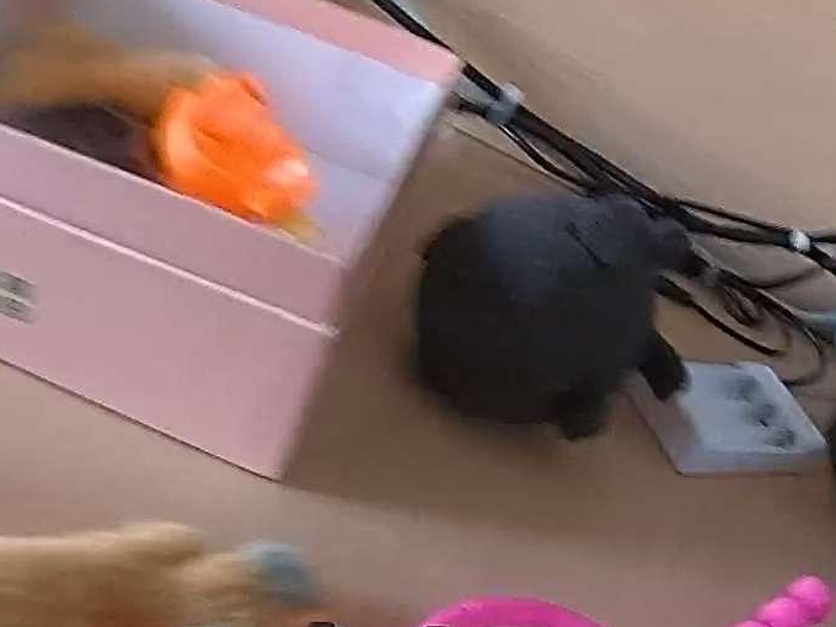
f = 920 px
- Estimate the black fuzzy plush toy's real width, not how big it looks in the image.
a. 149 mm
b. 72 mm
c. 104 mm
d. 215 mm
- b
- Please give distance of the black fuzzy plush toy at <534, 301> from the pink cardboard box at <159, 306>.
a. 102 mm
b. 69 mm
- a
